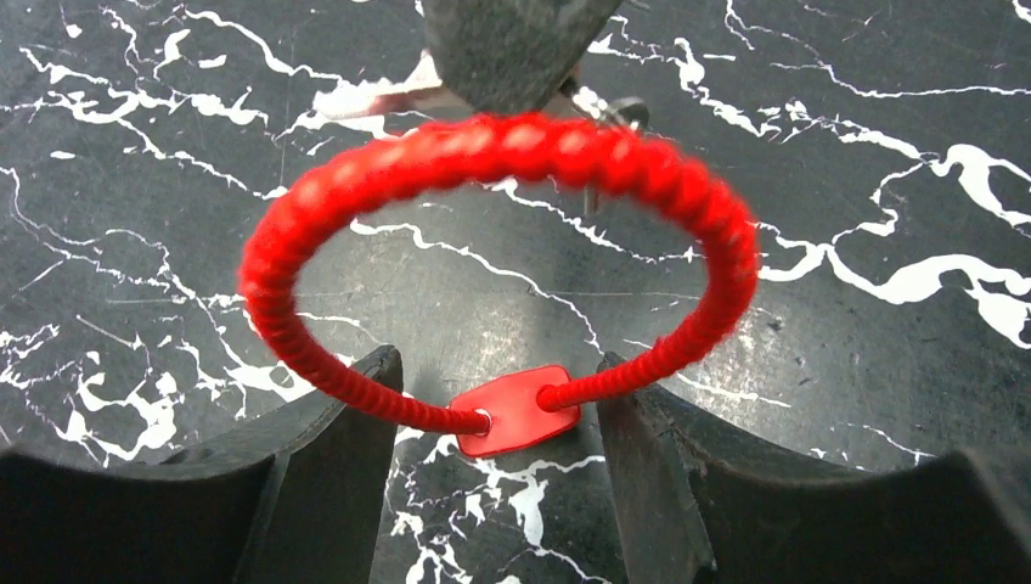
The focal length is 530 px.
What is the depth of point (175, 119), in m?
0.206
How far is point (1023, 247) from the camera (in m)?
0.169
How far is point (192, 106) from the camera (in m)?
0.207
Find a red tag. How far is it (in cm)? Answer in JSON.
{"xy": [511, 410], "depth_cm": 13.7}
